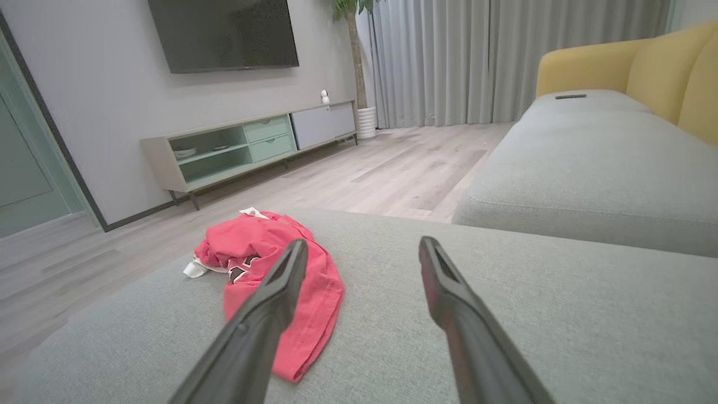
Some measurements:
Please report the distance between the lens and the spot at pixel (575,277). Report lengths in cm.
That's 26.7 centimeters.
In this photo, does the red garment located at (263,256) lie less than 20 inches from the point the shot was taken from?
Yes.
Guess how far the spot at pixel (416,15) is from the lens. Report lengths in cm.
328.6 centimeters.
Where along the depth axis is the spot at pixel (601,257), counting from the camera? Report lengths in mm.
The camera is 295 millimeters from the spot at pixel (601,257).
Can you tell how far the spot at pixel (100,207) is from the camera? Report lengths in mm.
The camera is 1698 millimeters from the spot at pixel (100,207).
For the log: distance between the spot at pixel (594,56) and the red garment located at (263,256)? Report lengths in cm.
Roughly 283.7 centimeters.
